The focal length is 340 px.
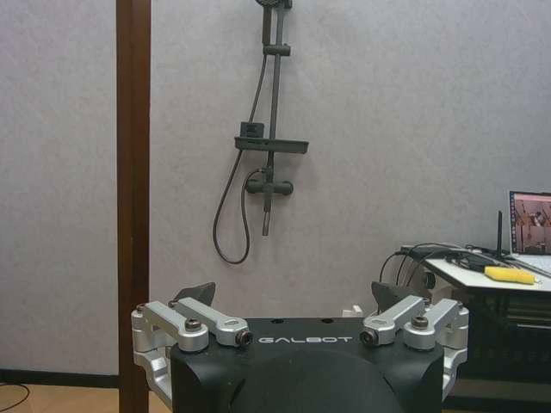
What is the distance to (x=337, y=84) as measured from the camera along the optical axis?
4.448 ft

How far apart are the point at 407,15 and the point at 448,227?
2.854ft

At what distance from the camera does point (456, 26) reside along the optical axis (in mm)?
1325

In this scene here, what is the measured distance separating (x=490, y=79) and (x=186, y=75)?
3.991 feet

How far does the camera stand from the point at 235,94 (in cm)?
136.2

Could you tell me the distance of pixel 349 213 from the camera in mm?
1418

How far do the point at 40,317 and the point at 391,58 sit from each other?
1.850 meters

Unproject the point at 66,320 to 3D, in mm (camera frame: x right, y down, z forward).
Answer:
(-922, 480, 1485)

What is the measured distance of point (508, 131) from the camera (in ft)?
4.508

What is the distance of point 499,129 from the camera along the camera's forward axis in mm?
1374

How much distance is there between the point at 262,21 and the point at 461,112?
34.57 inches

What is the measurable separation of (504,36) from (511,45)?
44 millimetres

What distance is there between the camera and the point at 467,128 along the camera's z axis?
4.508ft

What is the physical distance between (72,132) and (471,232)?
1710mm

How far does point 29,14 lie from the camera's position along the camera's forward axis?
52.74 inches

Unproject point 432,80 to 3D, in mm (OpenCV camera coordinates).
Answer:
(624, -525, 1352)

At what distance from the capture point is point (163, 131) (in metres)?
1.382

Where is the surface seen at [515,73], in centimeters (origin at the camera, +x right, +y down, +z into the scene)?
(95.4, -55.2, 134.7)
